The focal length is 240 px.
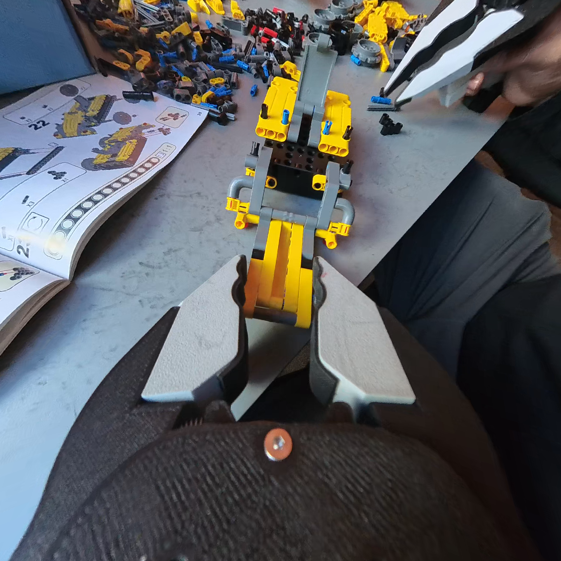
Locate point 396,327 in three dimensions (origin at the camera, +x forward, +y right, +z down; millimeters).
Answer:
(84, 41, 17)

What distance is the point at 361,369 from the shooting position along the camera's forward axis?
69mm

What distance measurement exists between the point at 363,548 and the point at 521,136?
44.54 inches

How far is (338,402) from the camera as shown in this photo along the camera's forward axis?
0.061 metres

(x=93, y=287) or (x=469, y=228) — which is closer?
(x=93, y=287)

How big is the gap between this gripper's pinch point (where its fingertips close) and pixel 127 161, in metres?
0.137

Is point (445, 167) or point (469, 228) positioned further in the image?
point (469, 228)

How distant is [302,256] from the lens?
15.6 centimetres

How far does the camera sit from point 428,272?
1.004ft

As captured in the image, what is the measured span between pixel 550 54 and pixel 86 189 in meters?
0.408

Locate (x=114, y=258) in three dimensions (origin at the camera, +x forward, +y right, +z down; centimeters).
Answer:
(14.9, -10.5, -1.4)

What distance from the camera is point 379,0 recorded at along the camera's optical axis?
0.385 m

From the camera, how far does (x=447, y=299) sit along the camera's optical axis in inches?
10.60

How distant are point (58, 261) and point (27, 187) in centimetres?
5.3

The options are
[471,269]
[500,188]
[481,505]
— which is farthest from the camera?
[500,188]

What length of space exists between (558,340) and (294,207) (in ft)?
0.731

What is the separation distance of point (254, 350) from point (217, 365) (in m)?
0.073

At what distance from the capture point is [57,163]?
0.518ft

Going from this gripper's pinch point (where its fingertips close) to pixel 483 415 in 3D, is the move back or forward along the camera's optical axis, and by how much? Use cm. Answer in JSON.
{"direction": "forward", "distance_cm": 2.8}

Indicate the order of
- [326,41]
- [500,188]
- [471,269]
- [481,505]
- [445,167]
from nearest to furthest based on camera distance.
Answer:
1. [481,505]
2. [326,41]
3. [445,167]
4. [471,269]
5. [500,188]

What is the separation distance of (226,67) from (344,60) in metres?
0.159

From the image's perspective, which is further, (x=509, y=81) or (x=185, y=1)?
(x=185, y=1)

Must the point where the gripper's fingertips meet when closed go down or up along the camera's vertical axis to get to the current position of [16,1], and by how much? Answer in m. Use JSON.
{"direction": "up", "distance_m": 0.172}

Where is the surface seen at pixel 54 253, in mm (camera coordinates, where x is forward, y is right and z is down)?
(134, -129, -15)

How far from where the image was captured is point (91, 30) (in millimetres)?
236

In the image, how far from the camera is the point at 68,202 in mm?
142

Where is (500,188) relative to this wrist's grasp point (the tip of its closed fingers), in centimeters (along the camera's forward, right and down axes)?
(16.2, 29.4, -10.9)
